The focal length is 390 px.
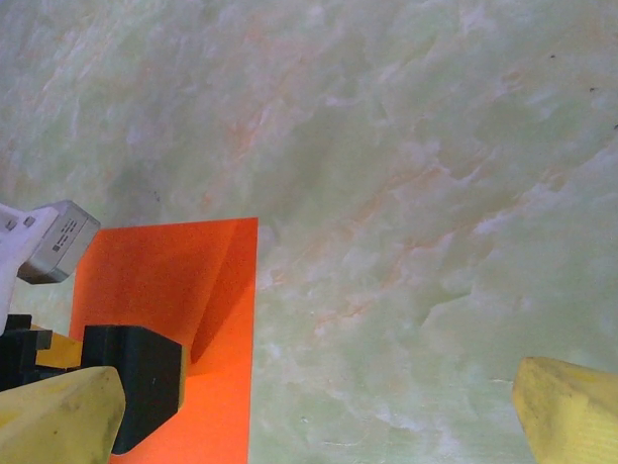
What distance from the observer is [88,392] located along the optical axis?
3.24 inches

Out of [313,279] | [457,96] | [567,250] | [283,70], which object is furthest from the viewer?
[283,70]

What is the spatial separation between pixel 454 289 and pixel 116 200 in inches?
10.63

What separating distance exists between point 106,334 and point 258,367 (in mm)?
84

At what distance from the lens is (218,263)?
0.254m

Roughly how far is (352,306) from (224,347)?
0.297 ft

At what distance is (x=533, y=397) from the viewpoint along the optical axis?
0.087m

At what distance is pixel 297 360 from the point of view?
21.6cm

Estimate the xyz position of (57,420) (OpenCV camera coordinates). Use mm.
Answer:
(-47, 35, 73)

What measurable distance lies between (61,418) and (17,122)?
1.584 ft

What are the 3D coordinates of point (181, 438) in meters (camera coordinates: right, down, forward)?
(-0.082, 0.133, 0.252)

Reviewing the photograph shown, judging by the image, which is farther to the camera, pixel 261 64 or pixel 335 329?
pixel 261 64

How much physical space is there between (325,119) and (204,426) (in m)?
0.200

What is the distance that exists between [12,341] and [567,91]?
0.882 feet

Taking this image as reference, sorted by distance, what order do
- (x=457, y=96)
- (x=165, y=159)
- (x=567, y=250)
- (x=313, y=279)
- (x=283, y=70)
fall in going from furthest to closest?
1. (x=165, y=159)
2. (x=283, y=70)
3. (x=313, y=279)
4. (x=457, y=96)
5. (x=567, y=250)

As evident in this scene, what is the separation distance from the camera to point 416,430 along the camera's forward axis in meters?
0.180

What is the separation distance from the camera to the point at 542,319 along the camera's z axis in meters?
0.160

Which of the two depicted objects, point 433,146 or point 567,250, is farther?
point 433,146

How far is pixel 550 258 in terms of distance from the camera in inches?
6.35

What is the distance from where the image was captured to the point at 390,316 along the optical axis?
0.193 metres

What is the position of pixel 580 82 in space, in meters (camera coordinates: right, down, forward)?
(0.115, -0.063, 0.163)

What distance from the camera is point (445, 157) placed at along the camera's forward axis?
0.618 feet

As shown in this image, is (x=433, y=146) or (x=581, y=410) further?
(x=433, y=146)
